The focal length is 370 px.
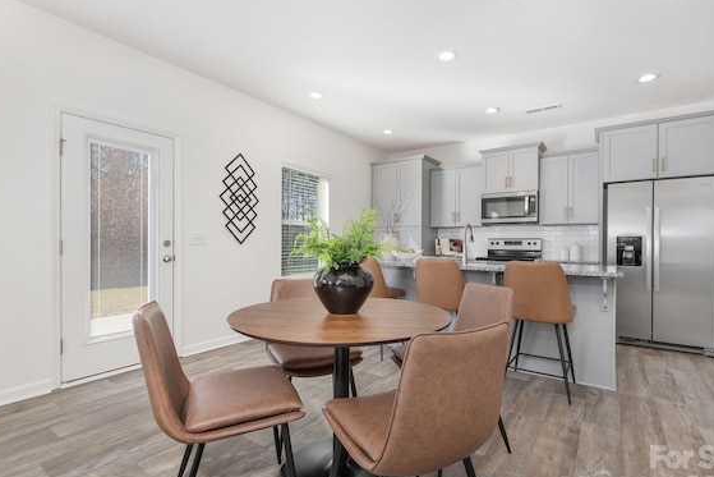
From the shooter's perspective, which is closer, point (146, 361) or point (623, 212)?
point (146, 361)

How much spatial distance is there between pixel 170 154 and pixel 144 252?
890 millimetres

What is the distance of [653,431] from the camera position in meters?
1.94

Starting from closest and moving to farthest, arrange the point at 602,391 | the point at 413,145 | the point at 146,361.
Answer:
the point at 146,361 → the point at 602,391 → the point at 413,145

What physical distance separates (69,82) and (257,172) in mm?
1682

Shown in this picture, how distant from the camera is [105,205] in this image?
9.70 ft

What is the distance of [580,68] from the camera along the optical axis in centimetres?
319

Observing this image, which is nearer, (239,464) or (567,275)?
(239,464)

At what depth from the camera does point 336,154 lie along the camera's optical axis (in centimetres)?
519

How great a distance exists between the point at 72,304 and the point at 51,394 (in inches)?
24.0

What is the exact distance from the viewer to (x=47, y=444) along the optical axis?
1964 mm

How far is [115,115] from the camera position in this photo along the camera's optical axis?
2.97 m

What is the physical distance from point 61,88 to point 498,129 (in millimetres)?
4660

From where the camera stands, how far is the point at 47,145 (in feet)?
8.67

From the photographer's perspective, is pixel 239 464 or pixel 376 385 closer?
pixel 239 464

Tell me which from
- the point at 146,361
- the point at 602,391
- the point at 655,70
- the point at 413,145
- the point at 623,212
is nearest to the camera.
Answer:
the point at 146,361

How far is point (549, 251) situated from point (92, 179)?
5.04 metres

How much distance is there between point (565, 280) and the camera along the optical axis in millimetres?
2348

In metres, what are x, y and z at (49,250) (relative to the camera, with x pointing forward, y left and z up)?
(2.64, 2.13, -0.08)

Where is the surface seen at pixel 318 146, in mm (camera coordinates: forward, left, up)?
(4873, 490, 1204)

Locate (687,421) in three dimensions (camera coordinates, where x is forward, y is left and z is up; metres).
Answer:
(2.05, -1.97, -1.08)

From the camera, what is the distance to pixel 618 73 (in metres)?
3.25

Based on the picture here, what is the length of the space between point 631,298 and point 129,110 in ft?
16.5
